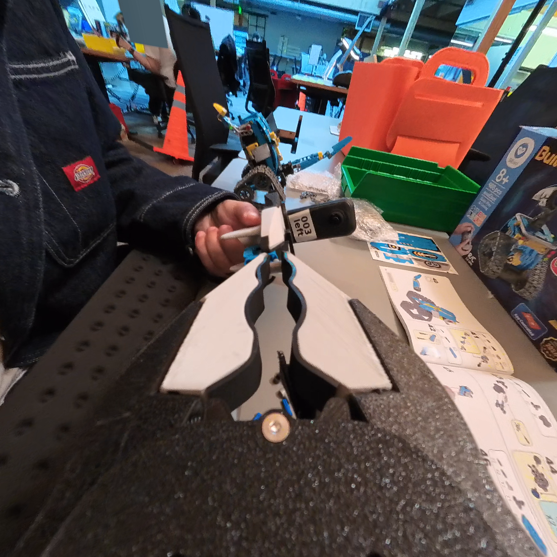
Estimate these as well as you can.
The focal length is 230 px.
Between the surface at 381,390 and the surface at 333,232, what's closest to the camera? The surface at 381,390
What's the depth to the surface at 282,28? Approx. 496.8 cm
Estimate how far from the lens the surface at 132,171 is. Approx. 32.2 cm
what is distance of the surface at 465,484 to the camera Approx. 4.6 cm
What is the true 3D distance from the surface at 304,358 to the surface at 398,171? Approx. 75.3 cm
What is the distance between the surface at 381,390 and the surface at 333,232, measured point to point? Approx. 25.0 cm
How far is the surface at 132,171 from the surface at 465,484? Approx. 41.0 cm
